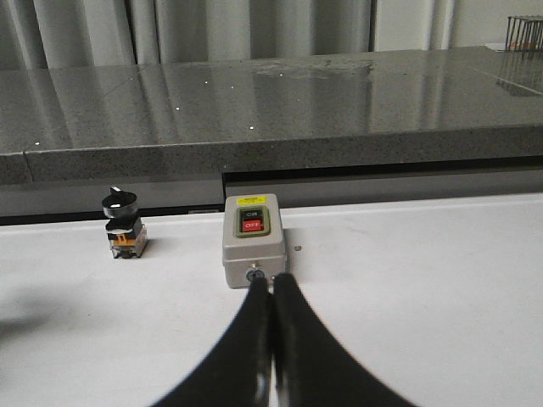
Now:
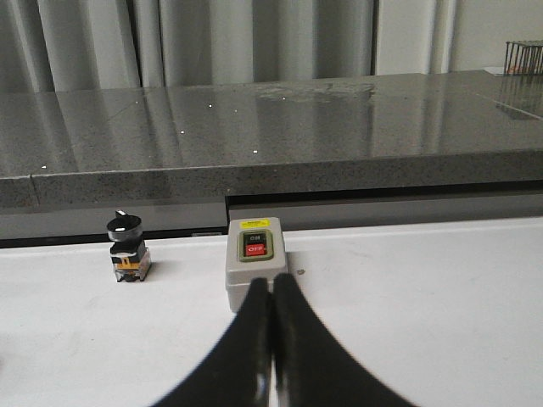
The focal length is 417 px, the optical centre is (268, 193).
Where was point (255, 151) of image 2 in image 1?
[252, 127]
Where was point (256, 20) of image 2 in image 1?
out of view
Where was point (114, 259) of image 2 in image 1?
[110, 235]
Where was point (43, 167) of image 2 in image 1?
[36, 143]
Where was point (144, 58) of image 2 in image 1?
[138, 34]
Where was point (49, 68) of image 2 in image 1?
[42, 44]
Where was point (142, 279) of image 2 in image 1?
[138, 255]
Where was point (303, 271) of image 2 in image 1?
[300, 248]
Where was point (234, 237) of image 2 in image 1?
[231, 214]
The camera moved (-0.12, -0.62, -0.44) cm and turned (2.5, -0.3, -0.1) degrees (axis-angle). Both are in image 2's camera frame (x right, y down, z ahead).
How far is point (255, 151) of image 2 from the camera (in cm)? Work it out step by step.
Match in image 1: (252, 127)
Lens distortion: small
Without the rotation = (252, 127) rotated by (-2.5, 0.3, 0.1) degrees = (254, 146)
Shift in y = 146 - 151 = -5 px, too small to triangulate
Depth by eye ≈ 54.0 cm
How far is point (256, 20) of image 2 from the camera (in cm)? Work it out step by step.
Match in image 1: out of view, so can't triangulate
Depth by eye ≈ 103.2 cm
